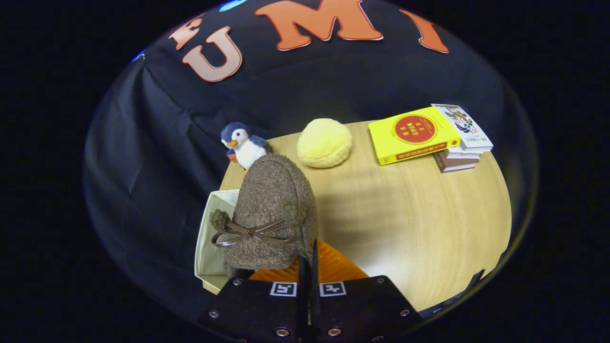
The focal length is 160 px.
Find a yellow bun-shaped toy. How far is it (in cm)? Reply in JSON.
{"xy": [325, 139], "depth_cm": 41.1}
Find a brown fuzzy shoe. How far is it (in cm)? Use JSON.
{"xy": [269, 231], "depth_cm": 11.5}
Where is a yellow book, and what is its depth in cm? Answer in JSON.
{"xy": [413, 134], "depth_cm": 37.4}
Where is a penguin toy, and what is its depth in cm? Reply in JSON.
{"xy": [244, 143], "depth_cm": 50.5}
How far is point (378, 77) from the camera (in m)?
0.400
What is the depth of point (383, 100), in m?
0.484
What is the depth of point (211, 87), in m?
0.537
